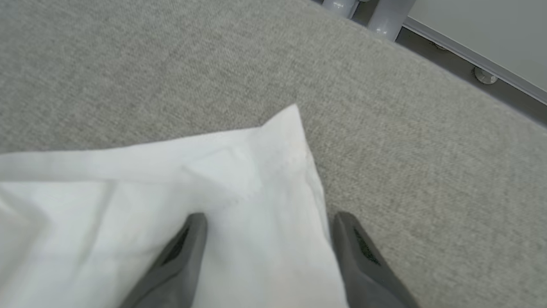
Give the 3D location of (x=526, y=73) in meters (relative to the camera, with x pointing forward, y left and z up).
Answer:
(0.367, -0.288, 0.092)

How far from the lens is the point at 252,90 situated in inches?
5.33

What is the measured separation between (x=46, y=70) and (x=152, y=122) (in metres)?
0.05

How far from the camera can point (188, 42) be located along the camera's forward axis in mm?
137

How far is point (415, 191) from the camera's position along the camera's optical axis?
0.13 meters

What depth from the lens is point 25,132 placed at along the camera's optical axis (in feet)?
0.38

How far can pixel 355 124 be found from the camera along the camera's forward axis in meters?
0.13

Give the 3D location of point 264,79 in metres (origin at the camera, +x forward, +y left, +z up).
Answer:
(0.137, 0.004, 0.032)

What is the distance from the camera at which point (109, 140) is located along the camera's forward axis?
119mm

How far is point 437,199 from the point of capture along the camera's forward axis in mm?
132

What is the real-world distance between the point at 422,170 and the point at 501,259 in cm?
4.7

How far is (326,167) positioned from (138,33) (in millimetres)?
98

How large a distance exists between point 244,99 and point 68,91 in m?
0.07

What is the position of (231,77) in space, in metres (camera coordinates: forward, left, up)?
(0.136, 0.018, 0.033)

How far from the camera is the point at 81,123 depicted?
0.12 meters

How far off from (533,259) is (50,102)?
8.06 inches

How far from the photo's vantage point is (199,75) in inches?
5.29

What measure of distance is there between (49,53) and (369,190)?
0.14 meters
